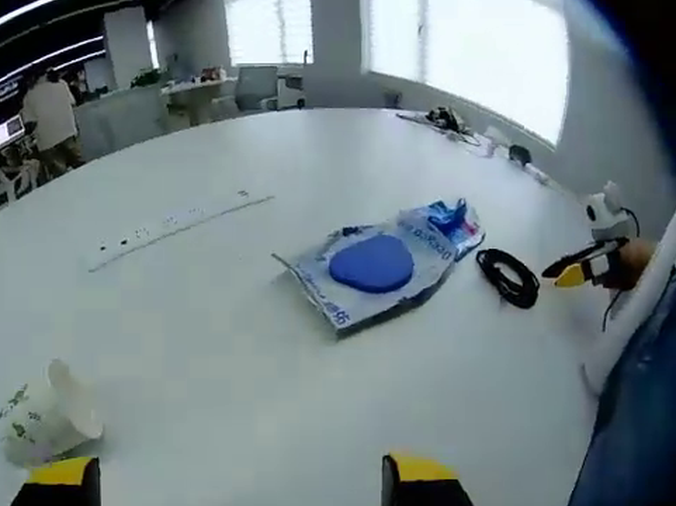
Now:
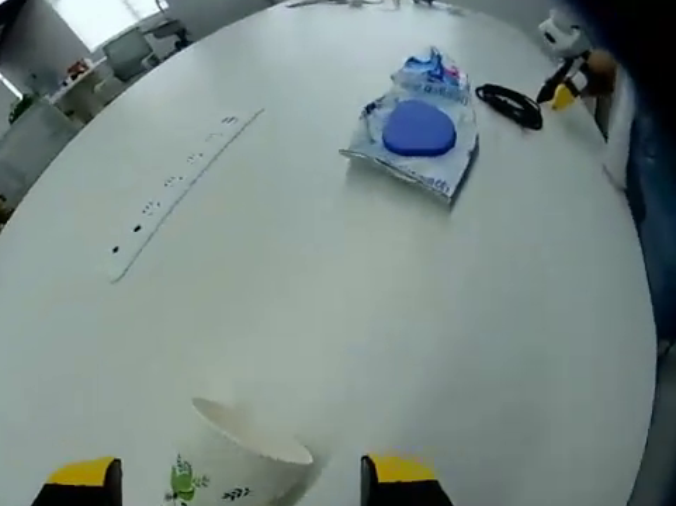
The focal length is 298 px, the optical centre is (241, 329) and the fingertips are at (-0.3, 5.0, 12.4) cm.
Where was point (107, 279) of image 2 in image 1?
[86, 266]
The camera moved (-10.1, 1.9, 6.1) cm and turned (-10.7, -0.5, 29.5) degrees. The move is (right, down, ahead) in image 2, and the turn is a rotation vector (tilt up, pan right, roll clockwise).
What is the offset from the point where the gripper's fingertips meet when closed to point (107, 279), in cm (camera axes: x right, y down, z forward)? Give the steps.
Same point in image 1: (86, 266)
Lens distortion: too large to triangulate
Depth ≈ 28.9 cm
Right of the camera ≈ -14.2 cm
Down from the camera ≈ -5.4 cm
Offset = (right, down, depth) - fingertips = (-14.2, -5.4, 28.9) - (-0.3, 5.0, 12.4) = (-13.9, -10.4, 16.5) cm
Between the fingers? no
